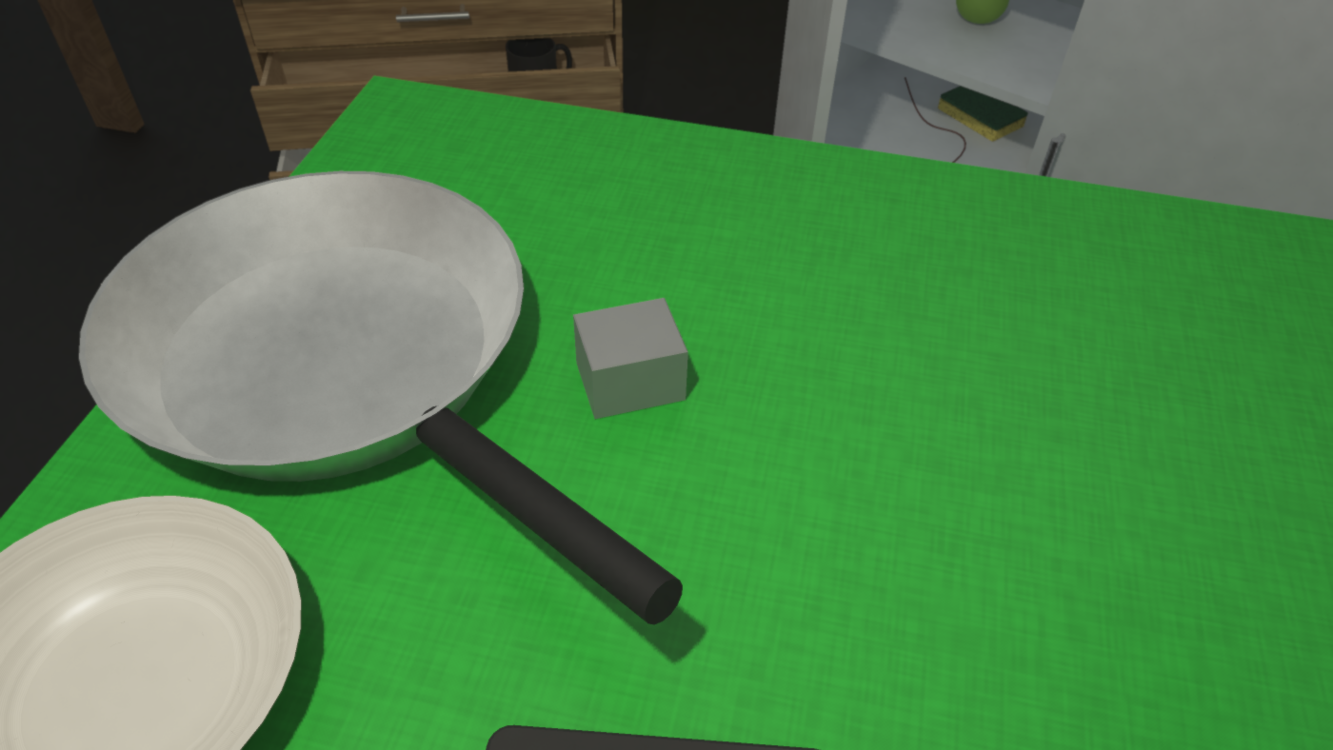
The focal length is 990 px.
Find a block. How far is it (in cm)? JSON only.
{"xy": [630, 357], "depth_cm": 53.5}
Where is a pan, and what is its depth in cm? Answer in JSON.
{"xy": [334, 347], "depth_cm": 58.7}
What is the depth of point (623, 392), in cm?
54.9
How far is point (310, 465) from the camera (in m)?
0.491
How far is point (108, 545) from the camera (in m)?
0.472
